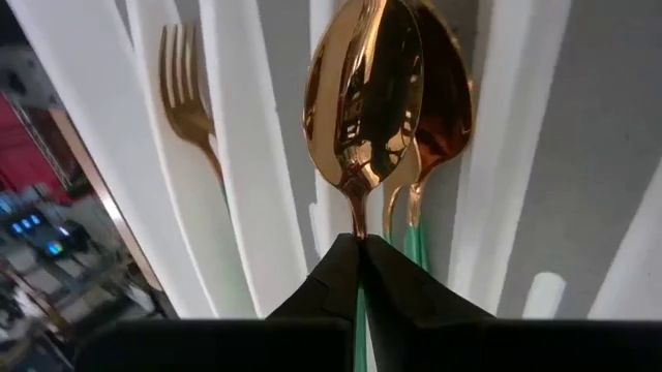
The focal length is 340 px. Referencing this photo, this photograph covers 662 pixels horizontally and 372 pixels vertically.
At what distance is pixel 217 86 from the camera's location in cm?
14.5

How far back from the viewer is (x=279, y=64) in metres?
0.143

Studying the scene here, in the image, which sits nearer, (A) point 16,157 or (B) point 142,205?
(B) point 142,205

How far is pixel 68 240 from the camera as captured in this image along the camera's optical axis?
3604mm

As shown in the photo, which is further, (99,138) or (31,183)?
(31,183)

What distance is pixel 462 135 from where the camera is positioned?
10.8 centimetres

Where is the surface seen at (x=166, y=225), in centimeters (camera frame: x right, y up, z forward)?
(-12.4, -2.7, 24.6)

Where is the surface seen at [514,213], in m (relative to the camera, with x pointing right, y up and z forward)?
(0.069, -0.009, 0.127)

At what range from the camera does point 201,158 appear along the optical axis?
0.204 metres

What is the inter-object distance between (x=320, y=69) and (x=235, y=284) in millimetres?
205

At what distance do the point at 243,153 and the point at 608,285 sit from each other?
6.27 inches

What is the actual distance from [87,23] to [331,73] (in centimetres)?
17.5

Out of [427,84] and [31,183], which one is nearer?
[427,84]

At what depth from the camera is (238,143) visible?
0.515 feet

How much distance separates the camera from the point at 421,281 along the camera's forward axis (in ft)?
0.229

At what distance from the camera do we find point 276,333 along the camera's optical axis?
0.034m

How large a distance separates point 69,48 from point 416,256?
0.714 ft
